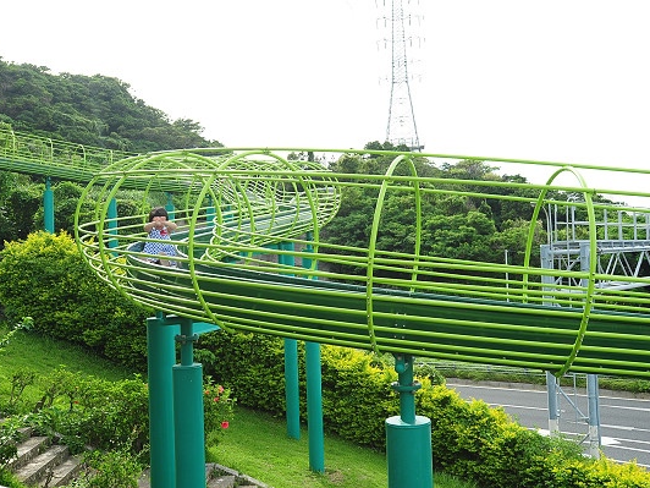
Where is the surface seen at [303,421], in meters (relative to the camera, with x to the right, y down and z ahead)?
(-0.30, 2.53, 10.05)

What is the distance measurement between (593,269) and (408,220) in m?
19.1

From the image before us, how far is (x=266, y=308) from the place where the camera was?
369 cm

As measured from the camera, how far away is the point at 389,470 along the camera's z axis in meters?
3.38

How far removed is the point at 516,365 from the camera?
10.1 feet

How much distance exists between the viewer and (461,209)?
845 inches

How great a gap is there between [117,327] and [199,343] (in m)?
1.25

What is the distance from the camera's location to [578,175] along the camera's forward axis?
2.90 meters

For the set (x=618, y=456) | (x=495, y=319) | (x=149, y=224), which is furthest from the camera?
(x=618, y=456)

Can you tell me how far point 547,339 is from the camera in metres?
3.04

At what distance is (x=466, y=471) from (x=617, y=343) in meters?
5.87

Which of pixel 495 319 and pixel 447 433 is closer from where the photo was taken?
pixel 495 319

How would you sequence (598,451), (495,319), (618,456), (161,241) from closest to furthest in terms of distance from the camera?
1. (495,319)
2. (161,241)
3. (598,451)
4. (618,456)

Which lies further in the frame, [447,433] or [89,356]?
[89,356]

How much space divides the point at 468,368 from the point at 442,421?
864cm

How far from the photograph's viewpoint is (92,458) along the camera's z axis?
621 cm

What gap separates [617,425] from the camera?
1365 cm

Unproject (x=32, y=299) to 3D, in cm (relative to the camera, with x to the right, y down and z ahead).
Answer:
(-457, 86, 1106)

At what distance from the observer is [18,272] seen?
11067 millimetres

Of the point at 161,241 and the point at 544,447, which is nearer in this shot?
the point at 161,241

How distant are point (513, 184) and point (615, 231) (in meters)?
19.4

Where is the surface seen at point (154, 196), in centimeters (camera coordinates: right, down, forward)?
(-584, -163, 2421)

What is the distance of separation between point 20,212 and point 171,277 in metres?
13.3
